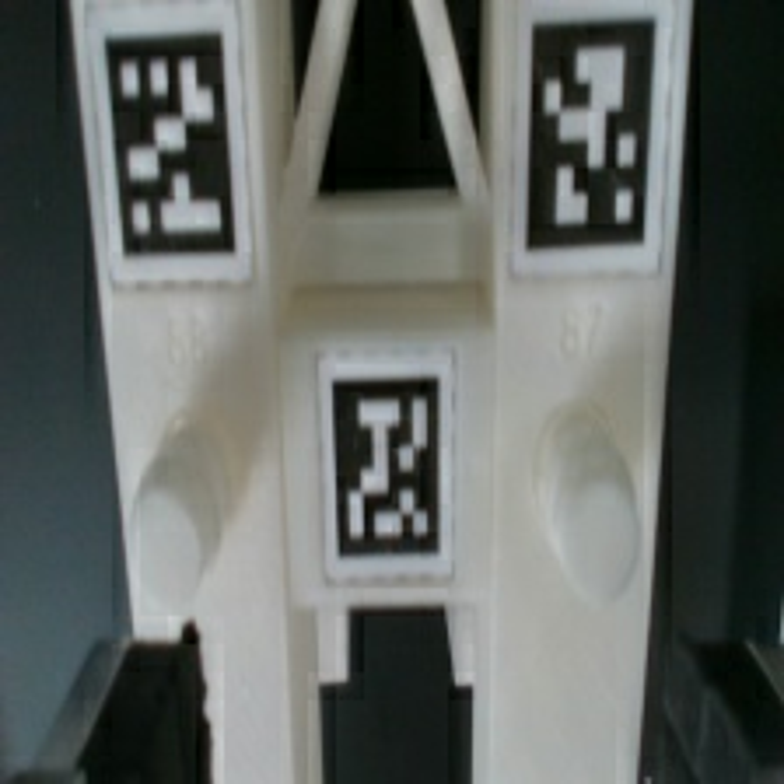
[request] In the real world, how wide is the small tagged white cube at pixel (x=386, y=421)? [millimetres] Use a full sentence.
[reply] The small tagged white cube at pixel (x=386, y=421) measures 23 mm across.
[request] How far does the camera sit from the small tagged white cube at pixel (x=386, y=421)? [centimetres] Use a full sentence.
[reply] The range from the camera to the small tagged white cube at pixel (x=386, y=421) is 9.7 cm.
